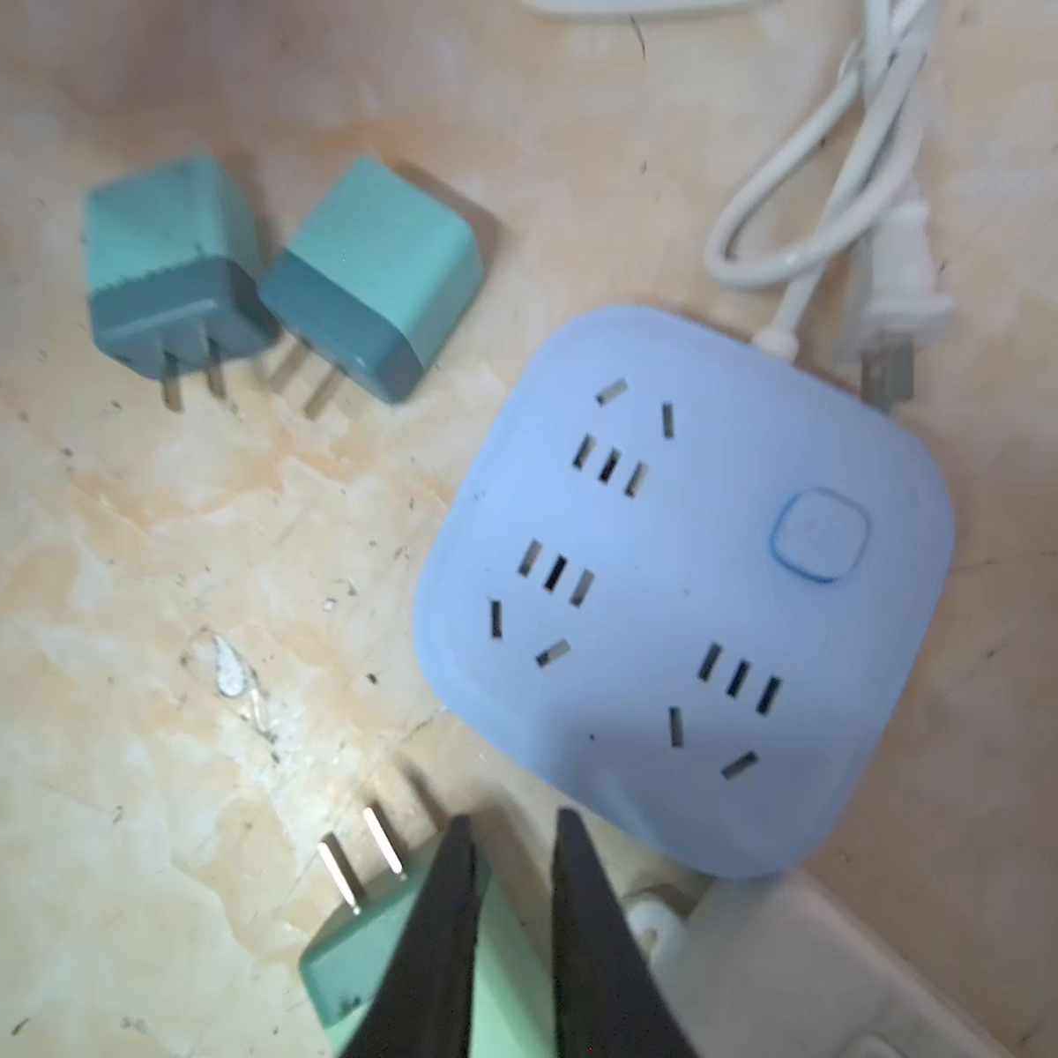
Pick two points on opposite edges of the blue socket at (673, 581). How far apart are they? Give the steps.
Physical size ≈ 9.8 cm
Opposite edges: (467, 472), (899, 700)
Apparent size = √((899 − 467)² + (700 − 472)²) = 488 px
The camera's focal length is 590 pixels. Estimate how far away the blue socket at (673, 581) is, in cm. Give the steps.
Depth = focal length × physical size ÷ apparent size = 590 × 9.8 ÷ 488 = 11.8 cm
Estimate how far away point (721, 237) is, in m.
0.160
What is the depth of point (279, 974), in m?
0.151
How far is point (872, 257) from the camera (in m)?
0.134
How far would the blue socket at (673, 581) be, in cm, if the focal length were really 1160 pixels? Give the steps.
Depth = focal length × physical size ÷ apparent size = 1160 × 9.8 ÷ 488 = 23.3 cm
